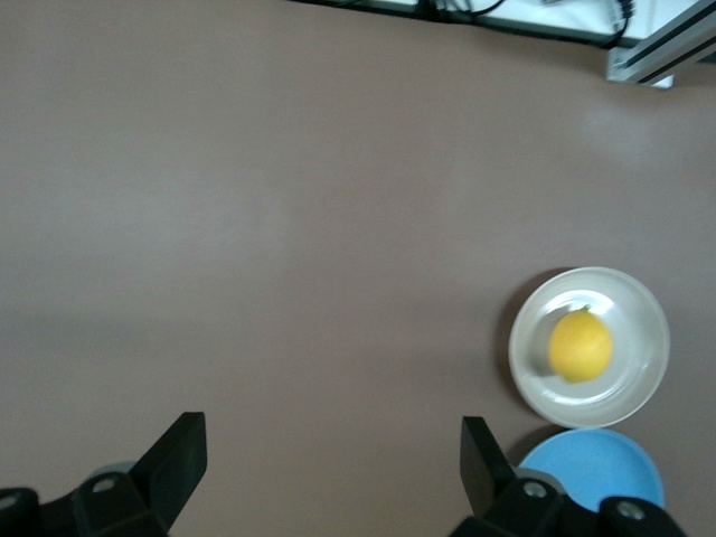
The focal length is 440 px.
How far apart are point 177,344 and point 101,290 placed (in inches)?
4.36

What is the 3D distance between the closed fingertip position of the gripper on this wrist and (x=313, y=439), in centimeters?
40.1

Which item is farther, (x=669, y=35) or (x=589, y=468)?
(x=589, y=468)

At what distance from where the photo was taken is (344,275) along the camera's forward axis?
530mm

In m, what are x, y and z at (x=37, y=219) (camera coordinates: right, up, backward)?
(-0.385, 0.064, -0.510)

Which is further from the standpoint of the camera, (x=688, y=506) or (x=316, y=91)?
(x=688, y=506)

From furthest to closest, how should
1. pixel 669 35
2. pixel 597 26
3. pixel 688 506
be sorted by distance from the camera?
pixel 688 506 > pixel 597 26 > pixel 669 35

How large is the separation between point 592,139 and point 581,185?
5.9cm

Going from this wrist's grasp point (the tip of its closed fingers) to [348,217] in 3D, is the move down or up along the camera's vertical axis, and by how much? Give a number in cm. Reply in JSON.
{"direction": "up", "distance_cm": 13.0}

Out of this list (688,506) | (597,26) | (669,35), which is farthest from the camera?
(688,506)

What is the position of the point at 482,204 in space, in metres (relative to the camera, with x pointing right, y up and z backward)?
(0.150, 0.085, -0.535)

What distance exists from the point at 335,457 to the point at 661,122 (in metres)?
0.587

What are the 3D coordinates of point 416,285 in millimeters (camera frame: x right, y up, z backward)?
(68, -15, -535)

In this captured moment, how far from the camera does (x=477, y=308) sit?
53.9 cm

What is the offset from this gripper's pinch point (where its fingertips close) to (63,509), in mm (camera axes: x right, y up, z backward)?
(-60, 7, 63)

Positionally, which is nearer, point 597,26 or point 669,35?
point 669,35

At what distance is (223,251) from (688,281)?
1.926 ft

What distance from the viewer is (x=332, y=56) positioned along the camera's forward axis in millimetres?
520

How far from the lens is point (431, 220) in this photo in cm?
53.3

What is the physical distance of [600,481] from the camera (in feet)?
1.786

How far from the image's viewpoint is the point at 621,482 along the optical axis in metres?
0.545

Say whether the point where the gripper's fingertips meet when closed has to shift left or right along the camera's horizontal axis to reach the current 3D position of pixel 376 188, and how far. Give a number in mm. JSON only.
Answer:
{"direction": "right", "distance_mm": 29}

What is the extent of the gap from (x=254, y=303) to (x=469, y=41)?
41.4 centimetres

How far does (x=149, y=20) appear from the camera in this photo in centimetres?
50.8

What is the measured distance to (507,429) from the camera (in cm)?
54.6

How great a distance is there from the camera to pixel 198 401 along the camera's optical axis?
527 millimetres

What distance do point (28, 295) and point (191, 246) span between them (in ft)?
0.664
